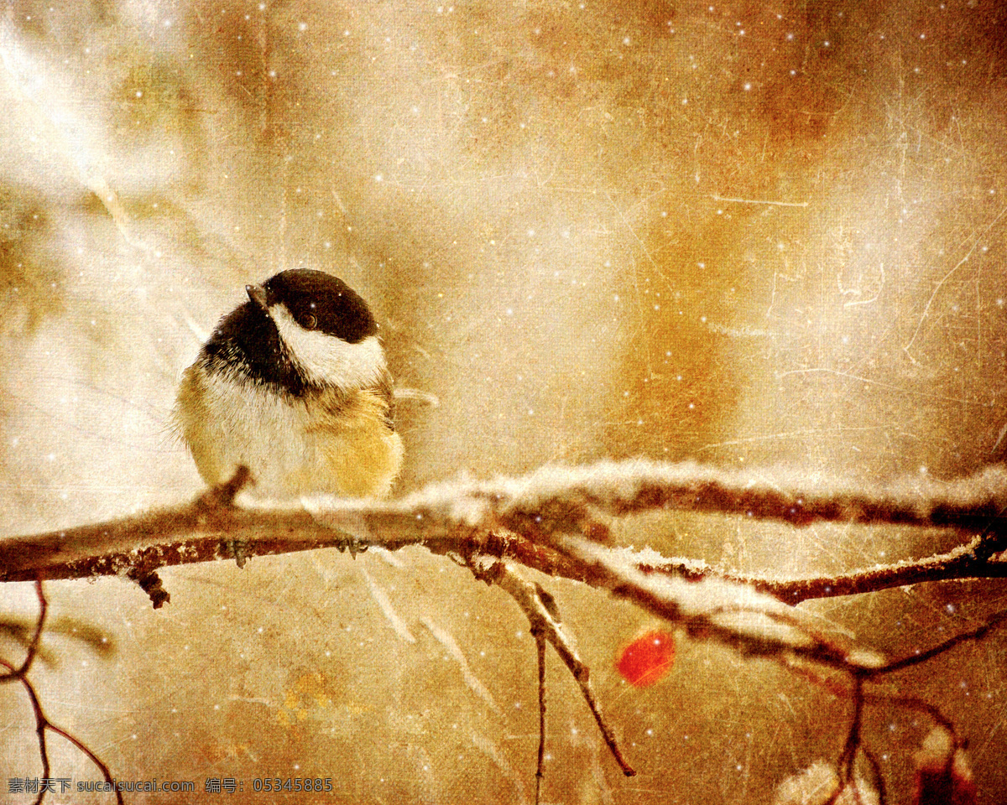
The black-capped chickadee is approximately 6 centimetres in width.
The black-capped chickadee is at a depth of 23 centimetres.
